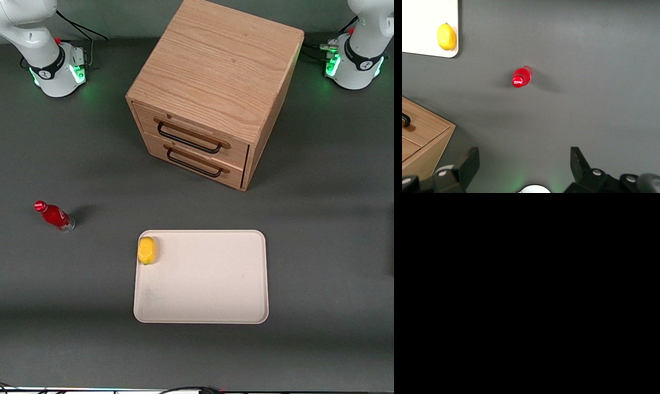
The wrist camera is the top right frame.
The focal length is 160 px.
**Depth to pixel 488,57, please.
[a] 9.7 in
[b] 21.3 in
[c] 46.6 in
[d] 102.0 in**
b

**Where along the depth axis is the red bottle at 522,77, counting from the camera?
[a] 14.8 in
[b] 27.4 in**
a

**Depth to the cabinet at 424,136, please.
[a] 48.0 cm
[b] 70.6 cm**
a

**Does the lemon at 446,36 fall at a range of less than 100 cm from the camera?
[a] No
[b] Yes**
b

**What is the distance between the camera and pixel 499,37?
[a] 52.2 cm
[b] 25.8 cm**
a

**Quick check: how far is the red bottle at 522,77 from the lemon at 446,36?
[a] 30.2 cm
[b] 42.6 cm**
a

